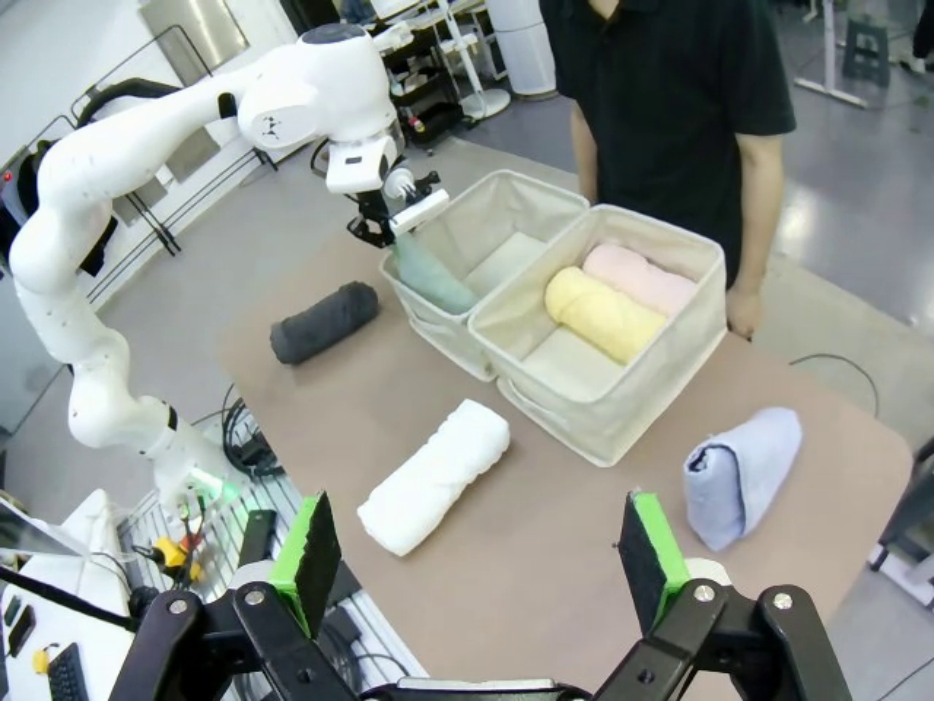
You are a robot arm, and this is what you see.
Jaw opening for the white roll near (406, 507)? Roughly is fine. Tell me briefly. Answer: It's about 74 millimetres across.
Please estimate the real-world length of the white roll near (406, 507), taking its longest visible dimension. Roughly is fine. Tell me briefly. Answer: Somewhere around 213 millimetres.
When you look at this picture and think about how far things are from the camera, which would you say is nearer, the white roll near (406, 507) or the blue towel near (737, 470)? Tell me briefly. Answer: The blue towel, I think.
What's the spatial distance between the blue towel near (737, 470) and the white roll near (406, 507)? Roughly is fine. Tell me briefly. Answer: I'd say 375 millimetres.
